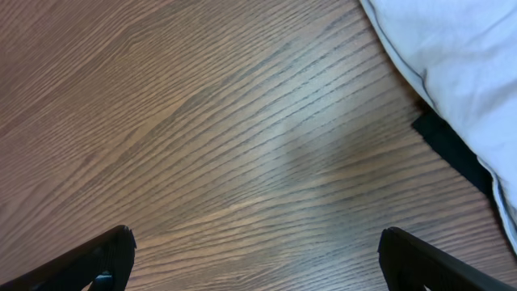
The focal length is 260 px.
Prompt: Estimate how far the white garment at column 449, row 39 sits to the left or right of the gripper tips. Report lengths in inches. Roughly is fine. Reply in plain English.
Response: The side-to-side move that centers the gripper on the white garment at column 449, row 39 is 5 in right.

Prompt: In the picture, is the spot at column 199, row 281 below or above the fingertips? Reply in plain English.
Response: The spot at column 199, row 281 appears below the fingertips in the picture.

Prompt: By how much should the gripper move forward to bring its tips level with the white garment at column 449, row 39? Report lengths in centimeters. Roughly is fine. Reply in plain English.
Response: The forward offset of the white garment at column 449, row 39 from the gripper's fingertips along the gripper's axis is 11 cm.

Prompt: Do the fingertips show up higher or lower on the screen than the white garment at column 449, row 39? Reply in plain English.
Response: The fingertips are lower in the frame.

